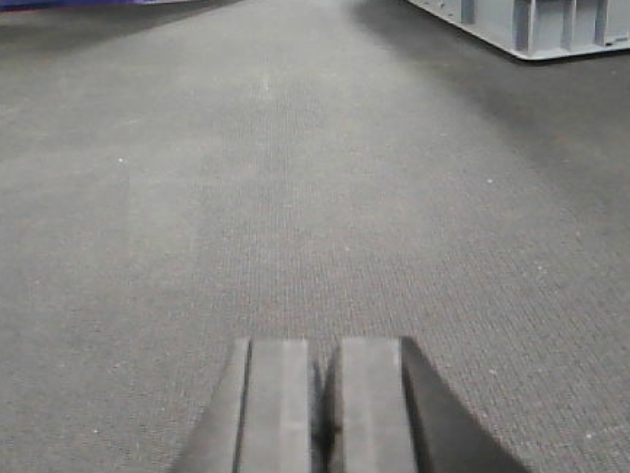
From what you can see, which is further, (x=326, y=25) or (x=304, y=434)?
(x=326, y=25)

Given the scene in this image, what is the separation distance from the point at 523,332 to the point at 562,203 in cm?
15.0

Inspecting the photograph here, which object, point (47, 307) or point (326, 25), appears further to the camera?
point (326, 25)

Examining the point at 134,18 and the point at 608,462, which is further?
the point at 134,18

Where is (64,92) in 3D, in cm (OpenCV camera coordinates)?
(-27.0, -15.6, 77.5)

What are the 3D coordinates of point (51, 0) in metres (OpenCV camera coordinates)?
(-0.466, -0.418, 1.263)

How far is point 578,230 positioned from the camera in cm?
44.0

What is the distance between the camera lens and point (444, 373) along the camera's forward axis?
0.333 meters

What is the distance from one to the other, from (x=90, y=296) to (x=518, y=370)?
23.5 cm

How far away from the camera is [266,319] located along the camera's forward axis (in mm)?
381

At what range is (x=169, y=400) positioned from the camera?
0.329 meters

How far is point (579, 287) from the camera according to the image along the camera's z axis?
38.6 centimetres

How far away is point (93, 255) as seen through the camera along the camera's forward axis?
1.496ft

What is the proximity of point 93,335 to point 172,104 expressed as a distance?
38.9cm

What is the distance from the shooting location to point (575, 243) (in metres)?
0.426

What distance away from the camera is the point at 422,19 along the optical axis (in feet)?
3.147

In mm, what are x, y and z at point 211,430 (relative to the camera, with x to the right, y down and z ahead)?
(-12, 23, 88)

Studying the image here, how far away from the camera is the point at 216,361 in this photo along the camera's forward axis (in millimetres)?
353

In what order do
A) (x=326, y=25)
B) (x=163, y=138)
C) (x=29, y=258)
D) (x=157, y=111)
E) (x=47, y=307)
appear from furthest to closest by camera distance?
(x=326, y=25), (x=157, y=111), (x=163, y=138), (x=29, y=258), (x=47, y=307)

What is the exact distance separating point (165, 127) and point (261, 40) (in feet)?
1.023

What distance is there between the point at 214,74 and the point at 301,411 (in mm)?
747

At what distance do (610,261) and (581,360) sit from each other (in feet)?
0.315

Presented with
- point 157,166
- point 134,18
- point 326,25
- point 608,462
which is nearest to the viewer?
point 608,462
